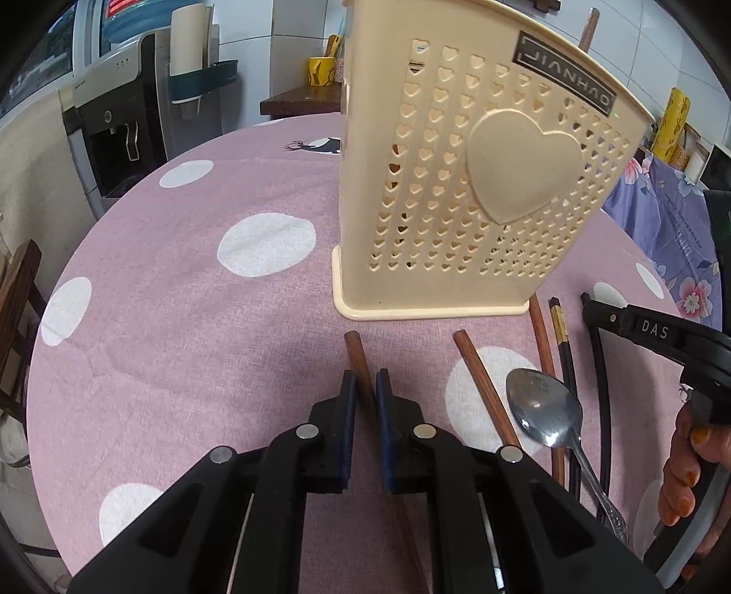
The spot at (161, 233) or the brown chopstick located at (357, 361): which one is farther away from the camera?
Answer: The spot at (161, 233) sits farther back.
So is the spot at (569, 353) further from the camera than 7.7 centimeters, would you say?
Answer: yes
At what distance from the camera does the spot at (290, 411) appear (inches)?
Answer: Its depth is about 4.7 inches.
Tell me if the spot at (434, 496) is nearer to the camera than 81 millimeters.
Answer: yes
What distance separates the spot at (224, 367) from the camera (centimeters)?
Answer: Around 12.7 centimeters.
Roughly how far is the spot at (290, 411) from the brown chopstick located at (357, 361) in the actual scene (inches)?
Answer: Approximately 1.6 inches.
